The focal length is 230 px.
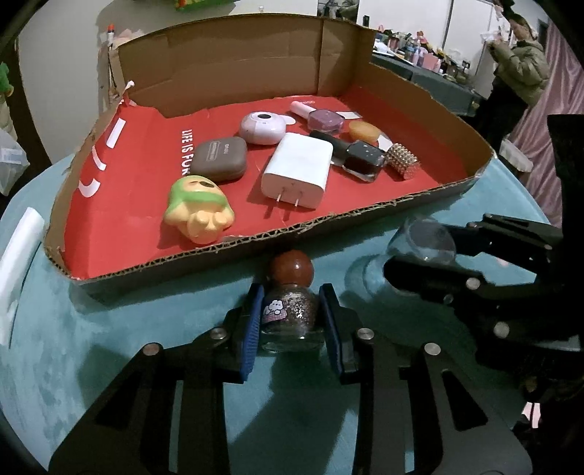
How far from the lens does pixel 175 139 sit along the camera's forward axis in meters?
0.222

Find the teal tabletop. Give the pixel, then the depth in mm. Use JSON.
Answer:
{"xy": [128, 329], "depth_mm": 104}

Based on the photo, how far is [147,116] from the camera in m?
0.217

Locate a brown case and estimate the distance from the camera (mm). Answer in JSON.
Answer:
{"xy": [219, 159], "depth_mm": 168}

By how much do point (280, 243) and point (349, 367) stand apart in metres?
0.075

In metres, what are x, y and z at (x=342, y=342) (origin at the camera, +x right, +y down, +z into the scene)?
(0.019, 0.040, 0.073)

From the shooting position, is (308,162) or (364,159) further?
(364,159)

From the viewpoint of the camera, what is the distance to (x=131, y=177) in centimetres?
15.8

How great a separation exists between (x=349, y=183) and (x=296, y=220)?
6.5cm

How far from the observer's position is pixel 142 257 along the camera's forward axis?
12.7cm

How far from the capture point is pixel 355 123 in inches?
8.99

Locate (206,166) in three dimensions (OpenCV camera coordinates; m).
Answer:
(-0.067, -0.053, 0.165)

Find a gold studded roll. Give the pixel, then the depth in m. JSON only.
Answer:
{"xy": [403, 161], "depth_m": 0.188}

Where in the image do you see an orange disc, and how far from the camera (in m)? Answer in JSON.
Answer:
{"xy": [365, 132], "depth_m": 0.221}

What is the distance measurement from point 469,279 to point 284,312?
0.283 feet

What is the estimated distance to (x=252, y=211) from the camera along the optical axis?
0.162 m

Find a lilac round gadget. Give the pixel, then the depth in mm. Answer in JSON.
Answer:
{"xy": [261, 128], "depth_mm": 191}

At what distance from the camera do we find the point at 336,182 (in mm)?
188

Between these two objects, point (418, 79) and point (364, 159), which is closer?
point (364, 159)

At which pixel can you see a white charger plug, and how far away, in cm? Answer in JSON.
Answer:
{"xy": [298, 170], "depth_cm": 15.3}

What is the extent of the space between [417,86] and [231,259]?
0.283m

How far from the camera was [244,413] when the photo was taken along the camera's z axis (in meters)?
0.086

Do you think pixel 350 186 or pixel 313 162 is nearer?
pixel 313 162
